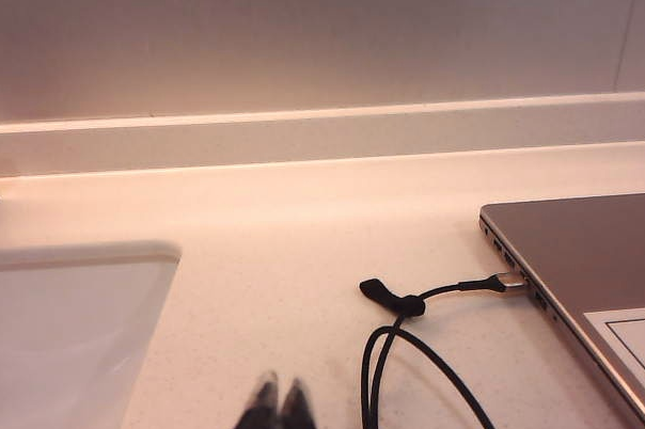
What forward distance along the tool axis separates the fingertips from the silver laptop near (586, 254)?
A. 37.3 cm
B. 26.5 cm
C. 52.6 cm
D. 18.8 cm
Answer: D
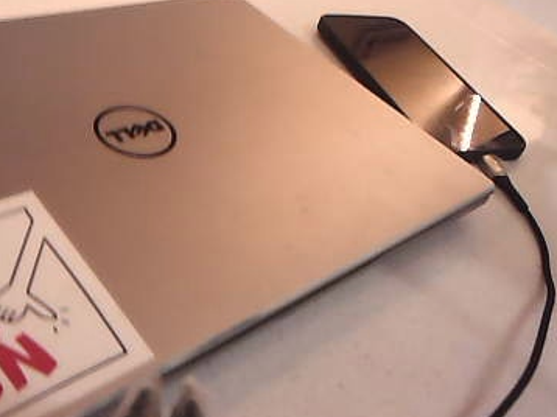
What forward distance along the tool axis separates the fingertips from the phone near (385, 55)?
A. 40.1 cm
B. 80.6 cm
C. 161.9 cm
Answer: A
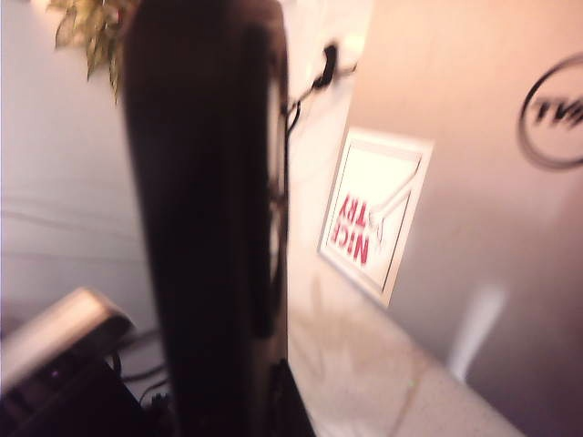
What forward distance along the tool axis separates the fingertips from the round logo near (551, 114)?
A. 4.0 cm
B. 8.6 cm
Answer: B
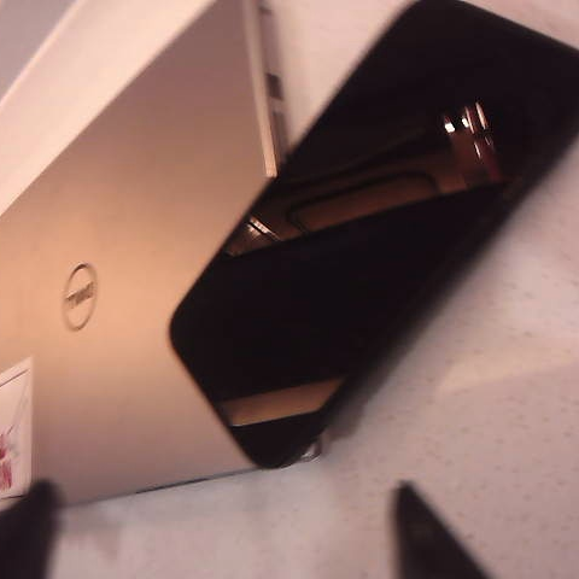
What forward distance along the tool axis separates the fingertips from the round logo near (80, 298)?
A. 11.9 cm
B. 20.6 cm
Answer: B
